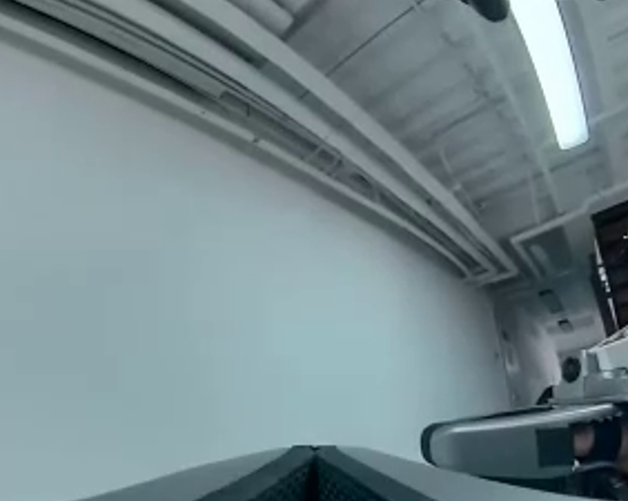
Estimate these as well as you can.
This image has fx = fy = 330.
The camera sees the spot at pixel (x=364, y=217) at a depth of 2.39 metres.
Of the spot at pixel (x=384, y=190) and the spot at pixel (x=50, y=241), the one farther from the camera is the spot at pixel (x=384, y=190).
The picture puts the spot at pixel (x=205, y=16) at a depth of 1.18 metres.
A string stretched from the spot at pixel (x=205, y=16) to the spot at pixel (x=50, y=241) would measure 1.03 metres.
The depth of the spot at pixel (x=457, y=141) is 2.29 metres.
